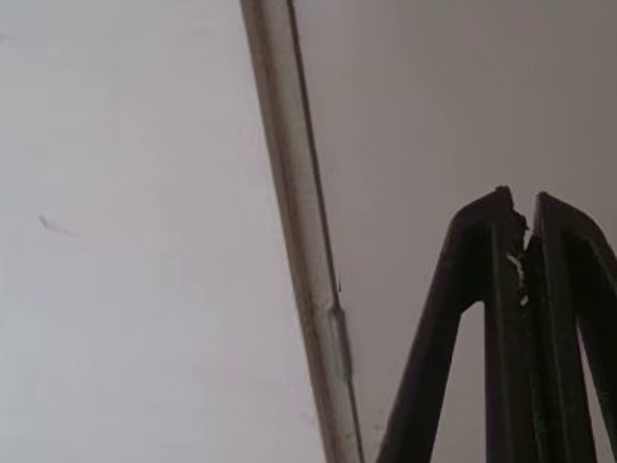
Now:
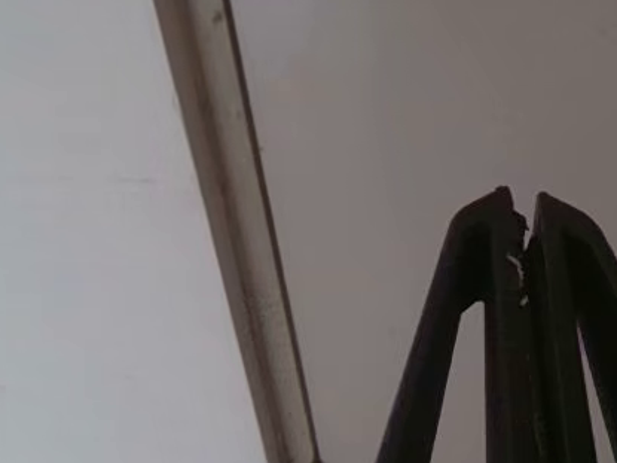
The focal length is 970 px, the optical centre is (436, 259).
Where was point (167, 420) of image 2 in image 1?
[212, 263]
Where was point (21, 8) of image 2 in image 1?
out of view
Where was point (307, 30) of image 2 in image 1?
out of view
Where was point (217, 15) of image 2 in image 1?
out of view
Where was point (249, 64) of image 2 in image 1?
out of view
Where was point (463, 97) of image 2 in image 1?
out of view
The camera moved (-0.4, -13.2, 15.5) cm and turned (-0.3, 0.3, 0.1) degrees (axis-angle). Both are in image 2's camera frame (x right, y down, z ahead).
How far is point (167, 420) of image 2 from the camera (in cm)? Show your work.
In image 1: (212, 263)
Lens distortion: small
With the camera's turn undone = (212, 263) rotated by (0.3, -0.3, -0.1) degrees = (207, 258)
Parallax in y = 258 − 420 = -162 px
Pixels from centre = 258 − 259 = -1 px
Depth = (focal length × move down − pixels from centre × move ahead) ÷ parallax = (970 × (-13.2) − (-1) × 15.5) ÷ (-162) = (-12804 − (-15.5)) ÷ (-162) = -12788.5 ÷ (-162) = 78.9 cm
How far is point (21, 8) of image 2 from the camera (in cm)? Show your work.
In image 1: out of view, so can't triangulate
Estimated depth ≈ 55.6 cm
